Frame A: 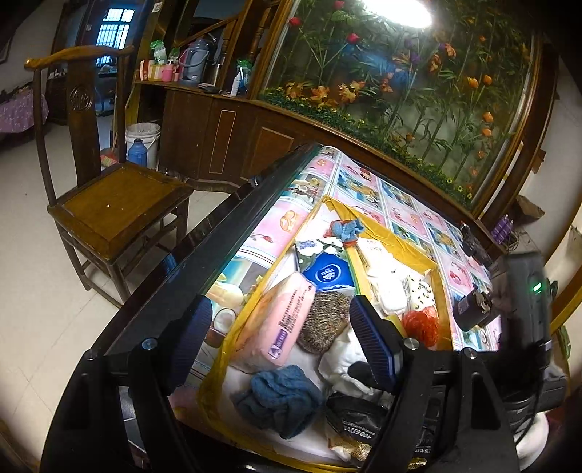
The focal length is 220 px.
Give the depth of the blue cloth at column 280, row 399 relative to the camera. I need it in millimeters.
about 114 mm

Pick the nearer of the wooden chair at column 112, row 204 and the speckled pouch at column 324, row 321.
the speckled pouch

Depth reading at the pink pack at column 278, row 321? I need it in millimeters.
about 137 mm

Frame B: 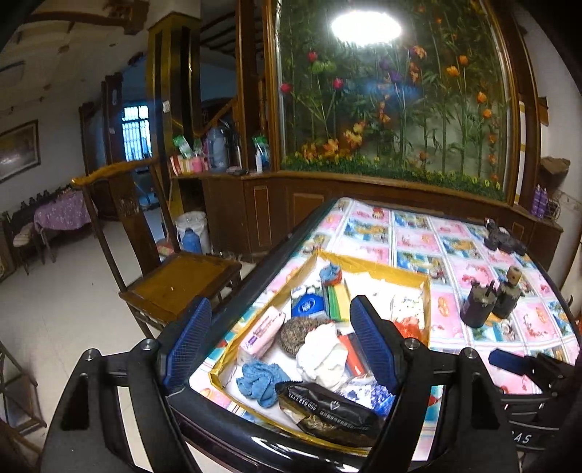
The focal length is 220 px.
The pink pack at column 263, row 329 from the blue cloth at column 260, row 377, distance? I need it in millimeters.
about 60 mm

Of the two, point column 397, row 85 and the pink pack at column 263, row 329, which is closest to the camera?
the pink pack at column 263, row 329

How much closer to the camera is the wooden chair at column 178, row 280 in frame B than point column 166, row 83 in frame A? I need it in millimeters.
270 mm

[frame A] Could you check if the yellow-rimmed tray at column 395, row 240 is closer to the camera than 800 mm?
yes

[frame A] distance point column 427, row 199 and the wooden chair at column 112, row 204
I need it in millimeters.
about 1693 mm

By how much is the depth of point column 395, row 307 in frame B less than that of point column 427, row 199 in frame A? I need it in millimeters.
981 mm

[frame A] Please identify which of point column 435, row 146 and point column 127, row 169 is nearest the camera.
point column 127, row 169

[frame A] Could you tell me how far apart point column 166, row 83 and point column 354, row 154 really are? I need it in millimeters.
about 1377 mm

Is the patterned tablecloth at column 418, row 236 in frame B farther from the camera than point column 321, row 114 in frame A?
no

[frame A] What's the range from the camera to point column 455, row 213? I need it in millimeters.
about 1240 mm

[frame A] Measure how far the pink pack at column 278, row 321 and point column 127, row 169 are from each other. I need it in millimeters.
about 903 mm

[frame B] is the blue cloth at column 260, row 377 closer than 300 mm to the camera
yes

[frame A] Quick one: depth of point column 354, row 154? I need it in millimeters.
about 1279 mm

